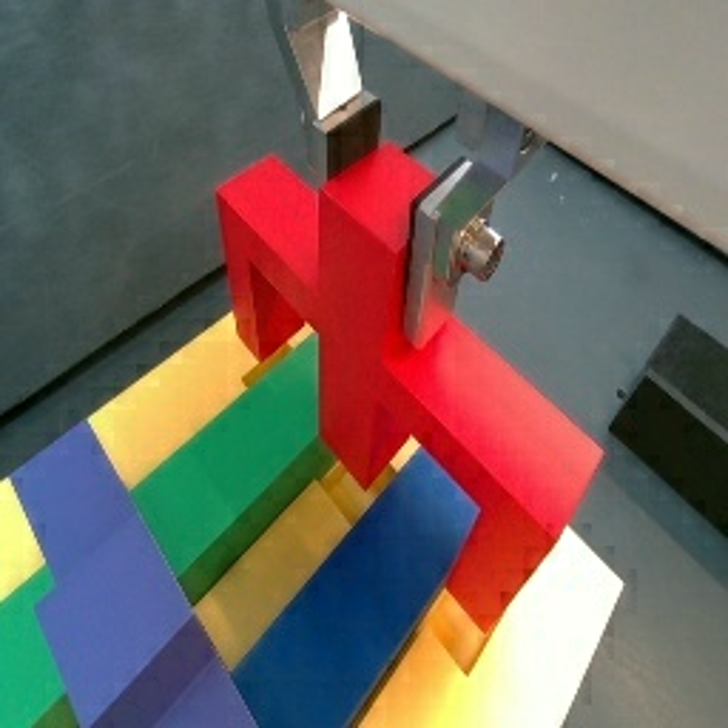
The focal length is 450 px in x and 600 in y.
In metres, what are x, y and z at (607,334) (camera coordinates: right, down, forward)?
(0.209, -0.021, 0.368)

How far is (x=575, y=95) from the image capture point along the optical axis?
0.063 meters

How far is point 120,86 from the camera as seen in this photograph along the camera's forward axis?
311 mm

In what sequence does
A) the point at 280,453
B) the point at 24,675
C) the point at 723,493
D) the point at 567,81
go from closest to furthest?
the point at 567,81, the point at 24,675, the point at 280,453, the point at 723,493

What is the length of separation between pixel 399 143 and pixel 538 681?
15.36 inches

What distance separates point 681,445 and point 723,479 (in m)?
0.026

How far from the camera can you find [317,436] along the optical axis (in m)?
0.203

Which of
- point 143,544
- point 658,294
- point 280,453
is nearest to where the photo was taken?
point 143,544

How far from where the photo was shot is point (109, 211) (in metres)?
0.310

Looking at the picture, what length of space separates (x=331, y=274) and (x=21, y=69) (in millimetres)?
273

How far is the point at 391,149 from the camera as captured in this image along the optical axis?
14.4cm

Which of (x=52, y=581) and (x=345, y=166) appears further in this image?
(x=52, y=581)

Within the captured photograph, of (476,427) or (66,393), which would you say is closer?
(476,427)

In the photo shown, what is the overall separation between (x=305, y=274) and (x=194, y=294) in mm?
219

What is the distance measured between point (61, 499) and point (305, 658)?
100 millimetres

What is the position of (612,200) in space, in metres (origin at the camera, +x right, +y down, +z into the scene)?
(0.272, -0.132, 0.467)

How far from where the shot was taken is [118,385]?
0.993ft

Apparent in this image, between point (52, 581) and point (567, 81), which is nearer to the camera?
point (567, 81)

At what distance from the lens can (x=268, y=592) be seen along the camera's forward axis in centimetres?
19.4

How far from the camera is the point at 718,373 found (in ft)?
1.053

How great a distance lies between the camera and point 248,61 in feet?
1.193

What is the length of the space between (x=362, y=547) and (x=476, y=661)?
6.4 centimetres

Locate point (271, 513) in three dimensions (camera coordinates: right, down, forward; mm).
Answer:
(-38, 50, 204)
